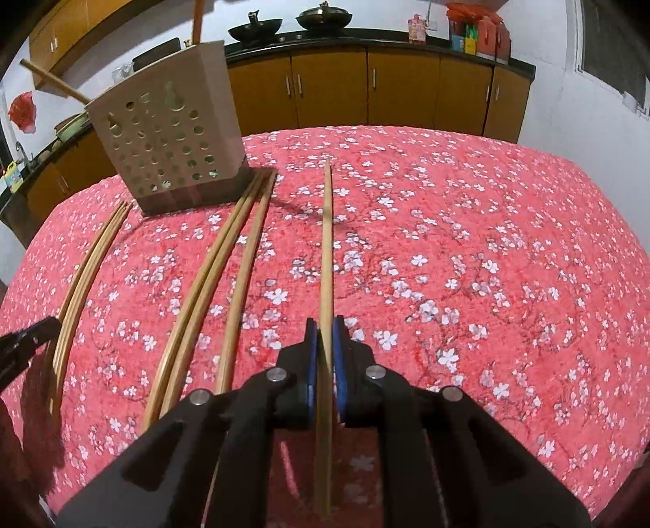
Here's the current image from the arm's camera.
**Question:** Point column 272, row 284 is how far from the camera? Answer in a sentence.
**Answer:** In camera coordinates, point column 272, row 284 has a depth of 0.151 meters.

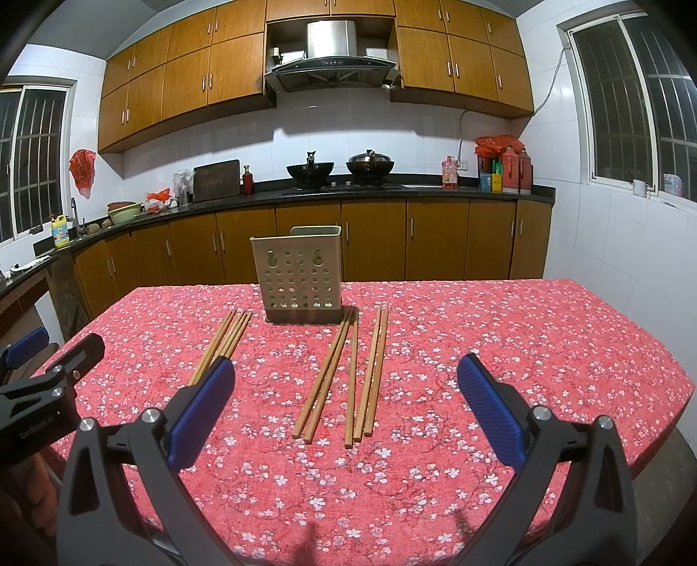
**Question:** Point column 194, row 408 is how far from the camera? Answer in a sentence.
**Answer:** In camera coordinates, point column 194, row 408 has a depth of 0.070 meters.

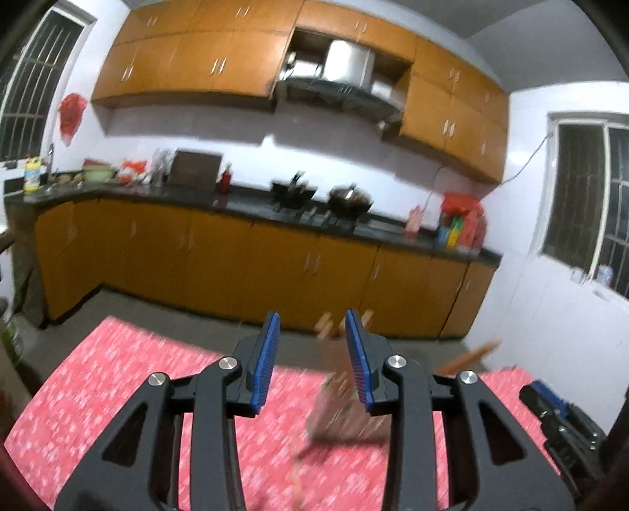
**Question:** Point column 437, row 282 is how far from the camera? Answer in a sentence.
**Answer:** In camera coordinates, point column 437, row 282 has a depth of 1.583 meters.

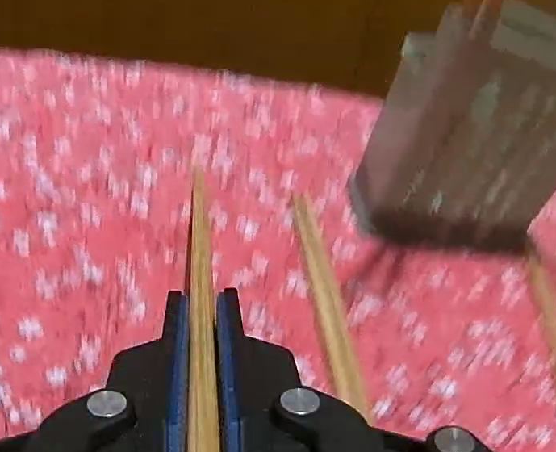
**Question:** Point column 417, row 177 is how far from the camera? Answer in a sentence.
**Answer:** In camera coordinates, point column 417, row 177 has a depth of 0.273 meters.

